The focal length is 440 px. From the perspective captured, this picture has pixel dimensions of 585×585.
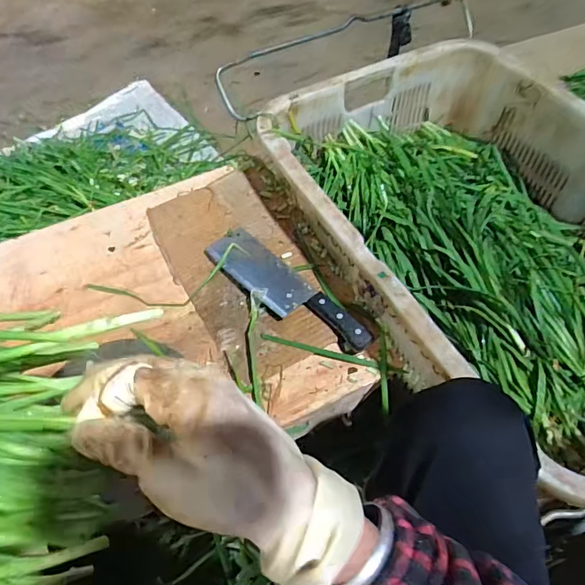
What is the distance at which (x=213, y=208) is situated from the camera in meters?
0.69

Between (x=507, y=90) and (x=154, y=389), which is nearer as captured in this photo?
(x=154, y=389)

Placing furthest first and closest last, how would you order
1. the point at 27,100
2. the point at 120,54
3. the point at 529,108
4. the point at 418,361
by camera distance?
1. the point at 120,54
2. the point at 27,100
3. the point at 529,108
4. the point at 418,361

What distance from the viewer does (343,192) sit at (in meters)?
0.69

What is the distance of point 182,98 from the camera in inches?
48.35

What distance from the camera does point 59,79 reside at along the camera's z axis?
1311mm

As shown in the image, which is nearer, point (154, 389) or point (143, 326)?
point (154, 389)

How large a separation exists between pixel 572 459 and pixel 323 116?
61.4 centimetres

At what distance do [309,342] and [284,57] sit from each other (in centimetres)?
104.1

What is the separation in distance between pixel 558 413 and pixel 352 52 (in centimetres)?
116.2

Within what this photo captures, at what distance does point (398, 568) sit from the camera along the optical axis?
217 millimetres

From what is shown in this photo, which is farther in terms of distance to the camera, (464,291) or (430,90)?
(430,90)

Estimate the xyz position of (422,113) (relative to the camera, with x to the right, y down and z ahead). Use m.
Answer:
(0.248, -0.342, 0.846)

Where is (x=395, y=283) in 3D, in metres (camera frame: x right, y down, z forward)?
(0.117, -0.010, 0.504)

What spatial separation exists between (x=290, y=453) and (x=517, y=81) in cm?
74.5

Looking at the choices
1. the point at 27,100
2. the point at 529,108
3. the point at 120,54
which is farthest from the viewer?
the point at 120,54

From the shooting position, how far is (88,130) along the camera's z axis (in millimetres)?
1134

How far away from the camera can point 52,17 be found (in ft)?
5.03

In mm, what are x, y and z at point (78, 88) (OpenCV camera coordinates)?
(-624, -595, 1293)

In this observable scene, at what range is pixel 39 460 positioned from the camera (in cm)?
21.2

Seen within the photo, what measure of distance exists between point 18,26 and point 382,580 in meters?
1.91

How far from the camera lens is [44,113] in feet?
4.01

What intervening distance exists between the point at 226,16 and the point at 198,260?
1.22m
